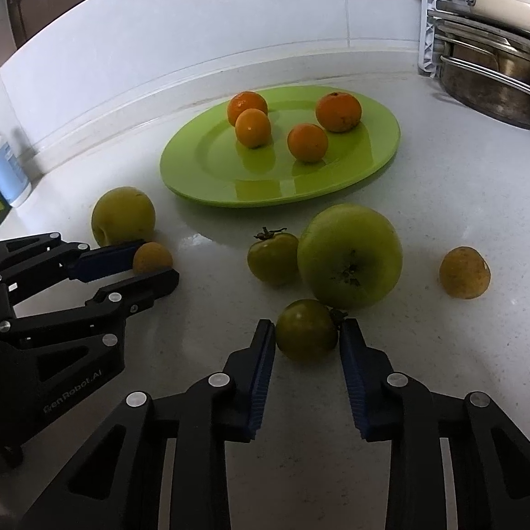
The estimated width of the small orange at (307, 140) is 31 mm.
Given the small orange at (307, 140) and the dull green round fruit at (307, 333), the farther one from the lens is the small orange.
